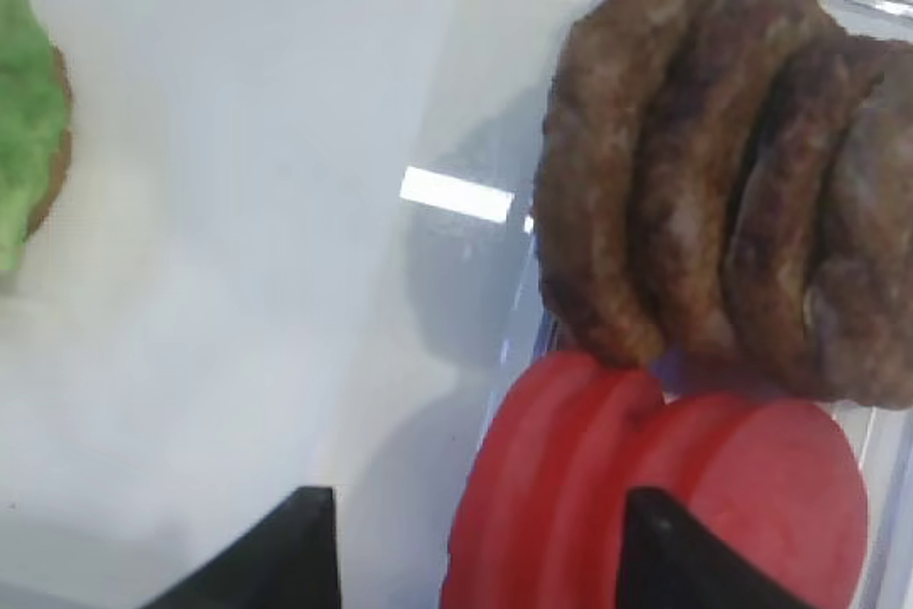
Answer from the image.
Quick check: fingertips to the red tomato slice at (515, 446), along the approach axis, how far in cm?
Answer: About 4.8cm.
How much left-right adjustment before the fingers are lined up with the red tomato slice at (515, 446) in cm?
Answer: Right 0.7cm.
